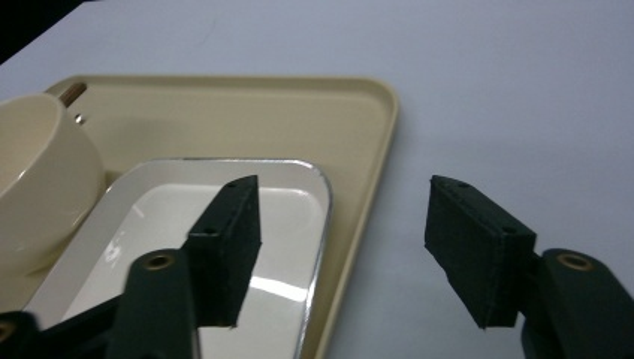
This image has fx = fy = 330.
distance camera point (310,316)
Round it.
6 inches
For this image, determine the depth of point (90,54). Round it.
16 inches
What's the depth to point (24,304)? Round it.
8 inches
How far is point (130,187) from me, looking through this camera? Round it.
9 inches
